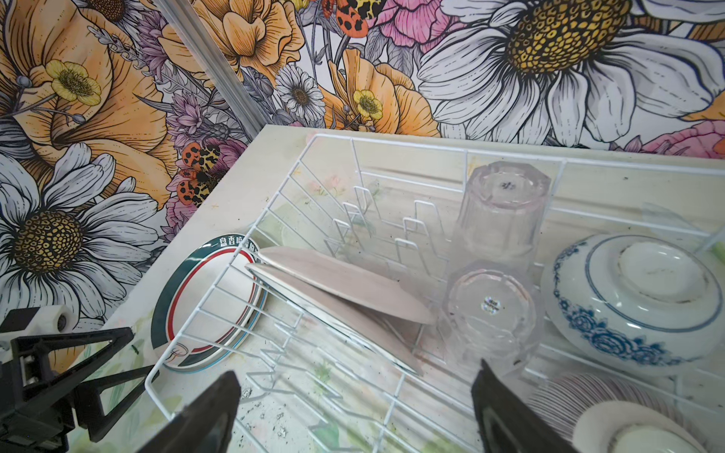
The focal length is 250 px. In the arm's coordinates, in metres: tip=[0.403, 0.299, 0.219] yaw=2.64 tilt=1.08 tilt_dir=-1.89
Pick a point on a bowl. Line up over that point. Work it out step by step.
Bowl: pixel (635, 305)
Going straight down, the gripper lands at: (418, 406)
Error right in the picture ≈ 0.171 m
Error up in the picture ≈ 0.053 m
Picture right, in the arm's axes = (cos(yaw), sin(yaw)) = (cos(2.64), sin(2.64)) = (-0.877, 0.481)
Picture up, in the arm's axes = (-sin(yaw), cos(yaw)) = (-0.481, -0.877)
Move = error right × picture right + error up × picture up = 0.171 × (-0.877, 0.481) + 0.053 × (-0.481, -0.877) = (-0.175, 0.036) m
New position = tip + move = (0.403, 0.299) + (-0.175, 0.036) = (0.228, 0.335) m
Length of the move = √((-0.175)² + 0.036²) = 0.179 m
Lined up before moving (within 0.02 m)? 0.179 ≥ 0.02, so no
